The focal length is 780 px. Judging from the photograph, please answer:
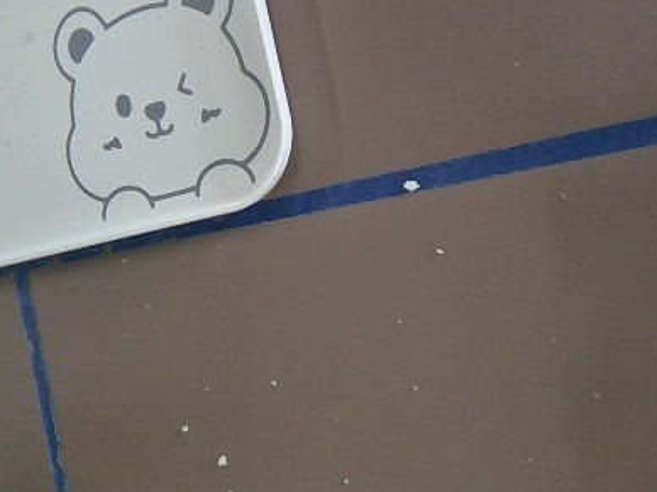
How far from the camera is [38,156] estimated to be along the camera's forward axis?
39.8cm

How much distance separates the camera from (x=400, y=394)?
32.3 cm

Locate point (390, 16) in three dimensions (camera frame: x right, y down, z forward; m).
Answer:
(0.024, -0.091, 0.305)

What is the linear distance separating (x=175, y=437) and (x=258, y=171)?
13.6cm

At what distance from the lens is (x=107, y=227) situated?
0.382 metres

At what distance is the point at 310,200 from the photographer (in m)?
0.331

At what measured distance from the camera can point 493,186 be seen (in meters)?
0.294

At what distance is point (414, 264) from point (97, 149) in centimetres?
16.8

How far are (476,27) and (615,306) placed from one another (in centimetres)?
11.5

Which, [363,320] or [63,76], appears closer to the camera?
[363,320]

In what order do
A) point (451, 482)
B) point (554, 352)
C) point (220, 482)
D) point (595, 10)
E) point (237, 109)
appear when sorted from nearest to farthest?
point (595, 10), point (554, 352), point (451, 482), point (237, 109), point (220, 482)

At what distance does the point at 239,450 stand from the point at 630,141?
218 millimetres

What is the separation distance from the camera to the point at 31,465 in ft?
1.409

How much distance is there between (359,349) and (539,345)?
0.076 meters

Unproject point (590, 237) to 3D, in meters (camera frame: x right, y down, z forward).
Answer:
(0.095, -0.003, 0.280)

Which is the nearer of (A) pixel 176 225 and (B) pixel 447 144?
(B) pixel 447 144

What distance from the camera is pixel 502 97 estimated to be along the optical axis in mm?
289

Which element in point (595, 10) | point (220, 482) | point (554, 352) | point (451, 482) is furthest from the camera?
point (220, 482)

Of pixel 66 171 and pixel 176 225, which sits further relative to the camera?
pixel 66 171

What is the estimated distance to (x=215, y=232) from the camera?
35.6cm

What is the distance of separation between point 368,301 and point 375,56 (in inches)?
3.94

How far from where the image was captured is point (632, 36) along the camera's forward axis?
265 millimetres

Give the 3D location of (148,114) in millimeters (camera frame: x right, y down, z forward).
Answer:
(-83, -61, 363)
